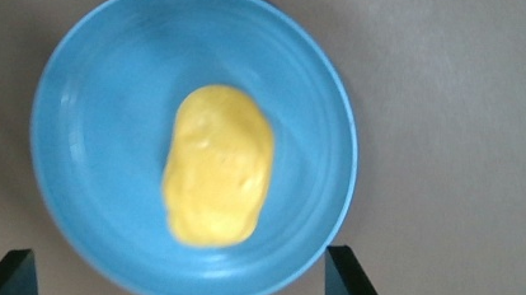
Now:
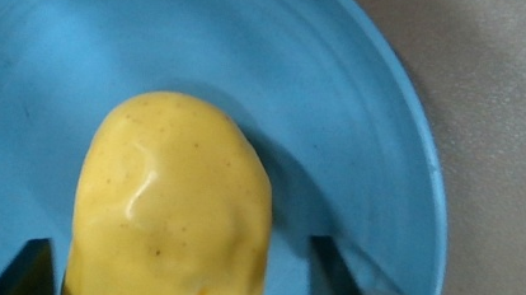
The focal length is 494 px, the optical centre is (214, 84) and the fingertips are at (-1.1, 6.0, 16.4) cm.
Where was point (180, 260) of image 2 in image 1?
[232, 165]
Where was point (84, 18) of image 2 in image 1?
[160, 43]
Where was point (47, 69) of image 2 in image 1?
[135, 72]
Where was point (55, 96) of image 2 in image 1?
[138, 88]
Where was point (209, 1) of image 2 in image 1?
[235, 36]
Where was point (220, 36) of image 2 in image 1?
[241, 54]
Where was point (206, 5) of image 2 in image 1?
[234, 38]
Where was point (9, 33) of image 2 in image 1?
[114, 50]
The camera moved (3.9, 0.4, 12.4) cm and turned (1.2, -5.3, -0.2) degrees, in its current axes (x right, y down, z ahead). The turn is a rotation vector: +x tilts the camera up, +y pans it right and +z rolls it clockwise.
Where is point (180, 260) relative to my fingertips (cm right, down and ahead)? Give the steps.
Match in image 1: (232, 165)
Lens distortion: small
Without the rotation = (232, 165) rotated by (-1.2, 5.3, 0.2) degrees = (278, 176)
Shift in x = 278 - 180 = 98 px
Pixels from centre = 278 - 214 = 64 px
Depth = (focal length × move right - pixels from centre × move ahead) / shift = (494 × 3.9 - 64 × 12.4) / 98 = (1926.6 - 793.6) / 98 = 1133 / 98 = 11.6 cm
Right of the camera = (x - centre x) × depth / focal length = (180 - 214) × 11.6 / 494 = -0.8 cm
Down from the camera = (y - centre y) × depth / focal length = (260 - 84) × 11.6 / 494 = 4.1 cm
Offset = (right, down, depth) - fingertips = (-0.8, 4.1, 11.6) - (-1.1, 6.0, 16.4) = (0.3, -1.9, -4.8) cm
Would the fingertips close on that exact spot? no
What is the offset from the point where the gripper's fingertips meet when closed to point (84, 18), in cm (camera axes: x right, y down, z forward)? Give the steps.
Match in image 1: (160, 43)
Lens distortion: small
Without the rotation = (160, 43) rotated by (-1.2, 5.3, 0.2) degrees = (206, 54)
Shift in x = 206 - 84 = 122 px
Pixels from centre = 206 - 214 = -8 px
Depth = (focal length × move right - pixels from centre × move ahead) / shift = (494 × 3.9 - (-8) × 12.4) / 122 = (1926.6 - (-99.2)) / 122 = 2025.8 / 122 = 16.6 cm
Right of the camera = (x - centre x) × depth / focal length = (84 - 214) × 16.6 / 494 = -4.4 cm
Down from the camera = (y - centre y) × depth / focal length = (18 - 84) × 16.6 / 494 = -2.2 cm
Offset = (right, down, depth) - fingertips = (-4.4, -2.2, 16.6) - (-1.1, 6.0, 16.4) = (-3.3, -8.2, 0.2) cm
Would the fingertips close on that exact spot? no
